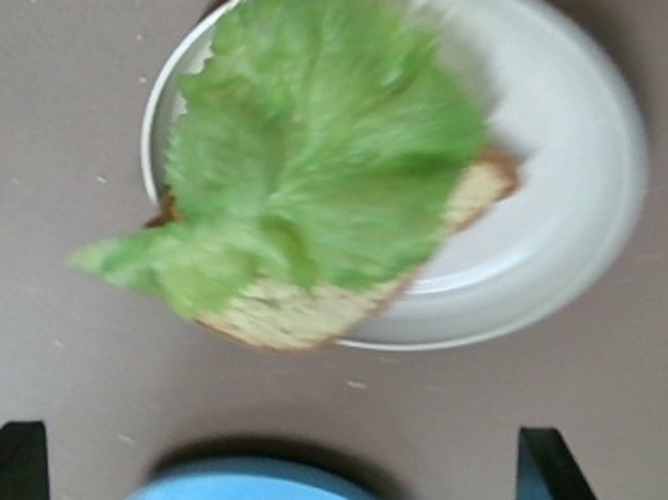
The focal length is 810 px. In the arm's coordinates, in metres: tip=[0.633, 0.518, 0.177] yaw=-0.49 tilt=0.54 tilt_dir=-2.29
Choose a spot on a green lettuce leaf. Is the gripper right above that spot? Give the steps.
Green lettuce leaf: pixel (326, 135)
Where the gripper would land: (359, 91)
Offset right in the picture: about -0.010 m
Offset up in the picture: about -0.015 m
Picture right, in the arm's axes = (cos(yaw), sin(yaw)) = (cos(-0.49), sin(-0.49)) = (0.882, -0.471)
Picture up, in the arm's axes = (-sin(yaw), cos(yaw)) = (0.471, 0.882)
Move = offset right * picture right + offset up * picture up = -0.010 * (0.882, -0.471) + (-0.015) * (0.471, 0.882) = (-0.016, -0.009) m
Target = tip + move = (0.633, 0.518) + (-0.016, -0.009) = (0.617, 0.509) m
Length of the move = sqrt((-0.016)^2 + (-0.009)^2) = 0.018 m
Lined up (within 0.02 m)? 0.018 < 0.02, so yes
